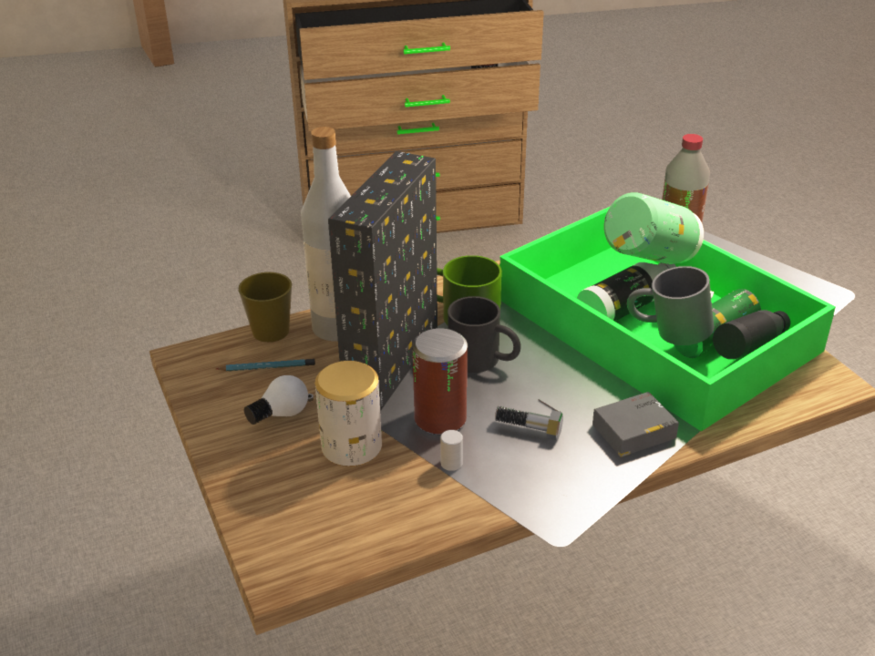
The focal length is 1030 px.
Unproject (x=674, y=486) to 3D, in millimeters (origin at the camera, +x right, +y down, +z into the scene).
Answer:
(483, 324, 2108)

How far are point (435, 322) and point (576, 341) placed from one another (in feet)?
0.650

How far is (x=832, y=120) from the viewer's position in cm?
352.4

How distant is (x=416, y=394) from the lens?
1.267m

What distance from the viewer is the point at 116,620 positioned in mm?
1848

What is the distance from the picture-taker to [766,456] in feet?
7.152

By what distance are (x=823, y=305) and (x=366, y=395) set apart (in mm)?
637

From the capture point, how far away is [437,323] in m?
1.457

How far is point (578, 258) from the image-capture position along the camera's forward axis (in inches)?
62.84

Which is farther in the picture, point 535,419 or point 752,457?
point 752,457

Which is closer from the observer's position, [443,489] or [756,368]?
[443,489]

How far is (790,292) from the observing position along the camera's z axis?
1.417 m

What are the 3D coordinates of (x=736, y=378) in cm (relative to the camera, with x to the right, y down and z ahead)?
(37.0, 6.3, 128.2)

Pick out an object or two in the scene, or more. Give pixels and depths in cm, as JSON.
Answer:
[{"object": "cup", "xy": [267, 312], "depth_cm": 141.0}, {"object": "can", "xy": [349, 413], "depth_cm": 118.9}]

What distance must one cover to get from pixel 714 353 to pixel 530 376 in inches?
10.16

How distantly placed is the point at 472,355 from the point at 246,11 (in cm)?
317.6

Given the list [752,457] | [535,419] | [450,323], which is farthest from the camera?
[752,457]

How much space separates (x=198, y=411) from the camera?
1.329 meters
